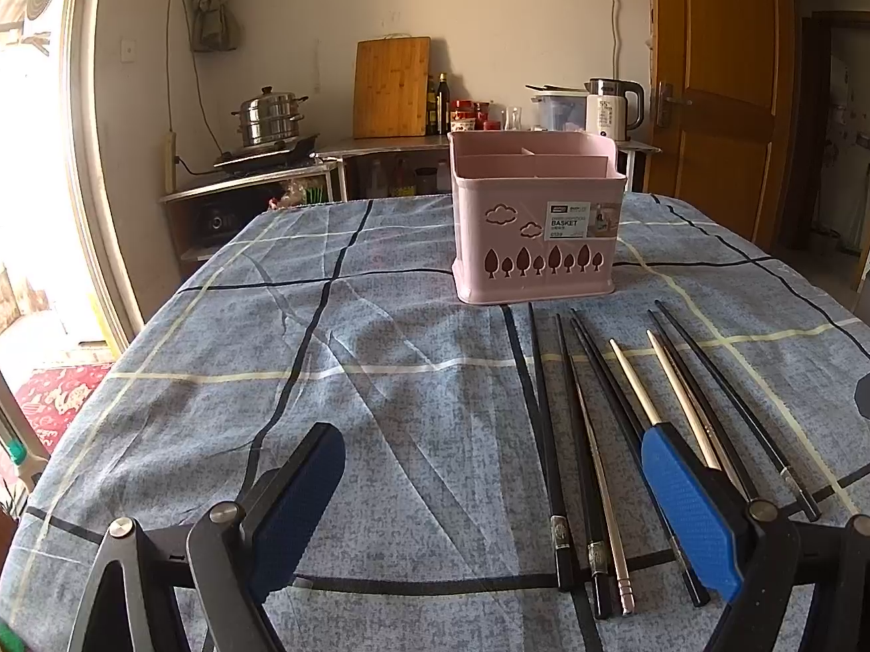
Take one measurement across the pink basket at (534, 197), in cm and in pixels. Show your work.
True span ≈ 14.2 cm
Opposite edges: (454, 218), (619, 215)
Span in the image = √((619 - 454)² + (218 - 215)²) = 165 px
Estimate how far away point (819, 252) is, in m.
2.621
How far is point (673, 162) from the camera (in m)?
1.433
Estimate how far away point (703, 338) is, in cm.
30.1
